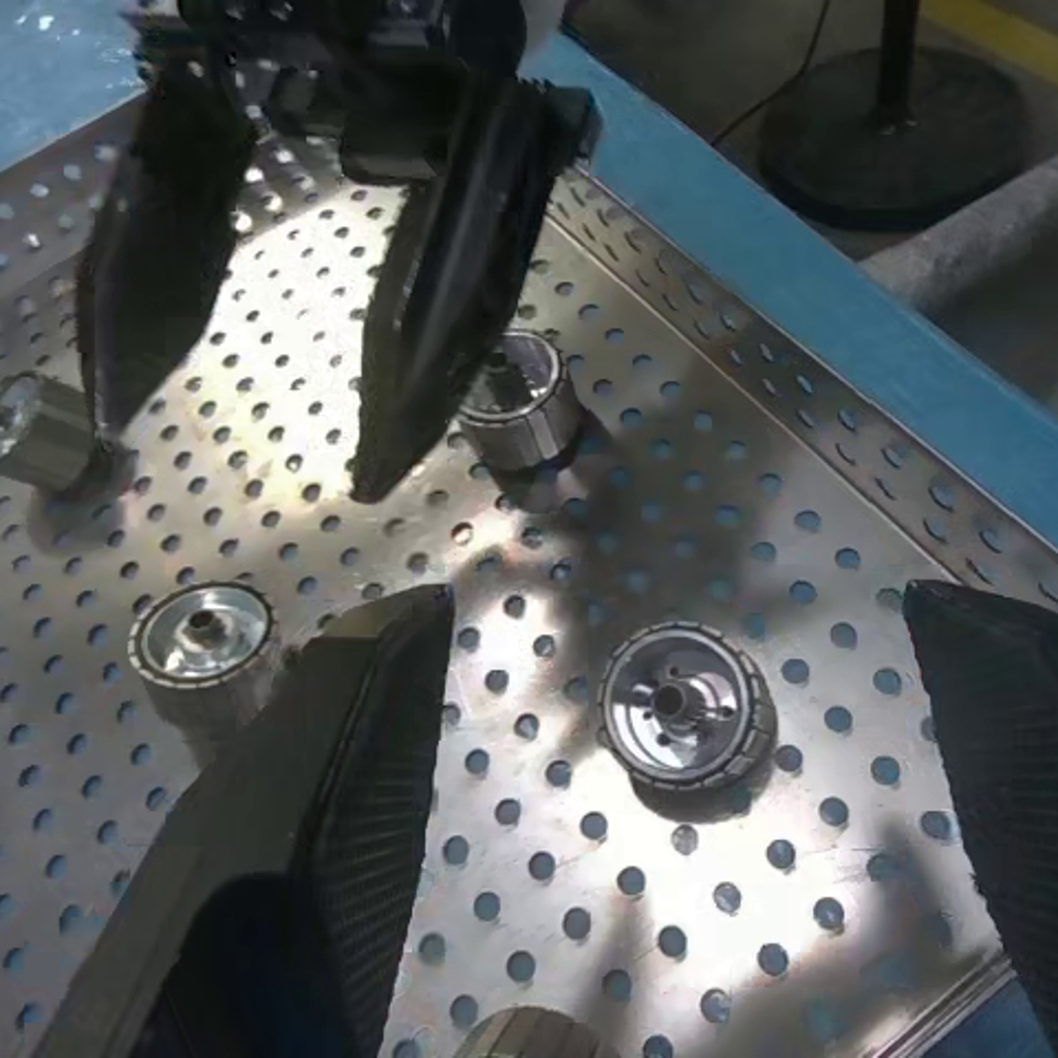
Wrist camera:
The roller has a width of 4 centimetres.
